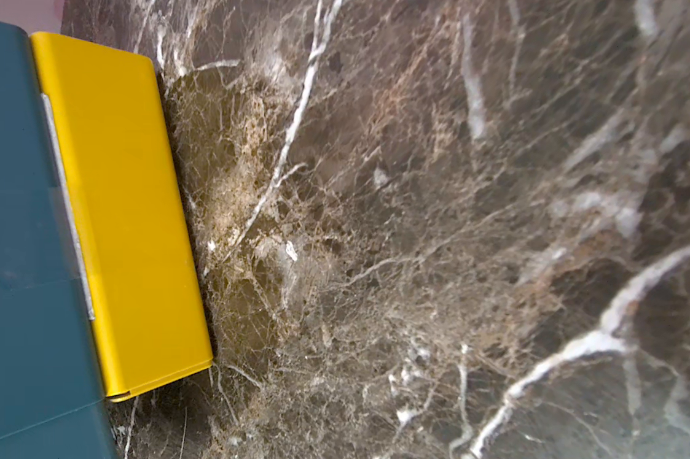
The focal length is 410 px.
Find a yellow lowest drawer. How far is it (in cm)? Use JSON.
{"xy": [100, 89], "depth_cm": 25.8}
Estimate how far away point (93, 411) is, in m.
0.222
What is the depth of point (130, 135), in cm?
26.7
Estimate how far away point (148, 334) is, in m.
0.245
